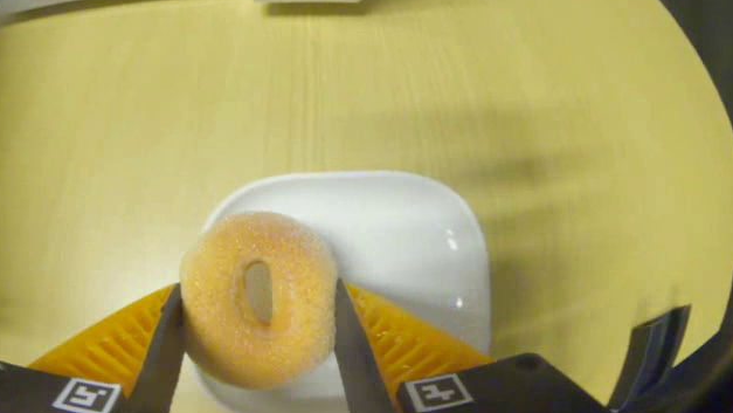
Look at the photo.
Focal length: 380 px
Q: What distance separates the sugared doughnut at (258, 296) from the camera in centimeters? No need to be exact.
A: 14 centimeters
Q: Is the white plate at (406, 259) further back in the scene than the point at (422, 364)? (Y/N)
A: Y
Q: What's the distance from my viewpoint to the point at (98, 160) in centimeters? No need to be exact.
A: 18 centimeters
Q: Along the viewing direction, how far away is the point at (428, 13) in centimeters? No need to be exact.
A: 24 centimeters
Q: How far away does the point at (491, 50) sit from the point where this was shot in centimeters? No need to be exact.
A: 23 centimeters
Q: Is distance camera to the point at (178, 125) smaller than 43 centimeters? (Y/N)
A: Y
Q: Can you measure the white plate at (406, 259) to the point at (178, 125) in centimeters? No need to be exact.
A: 15 centimeters
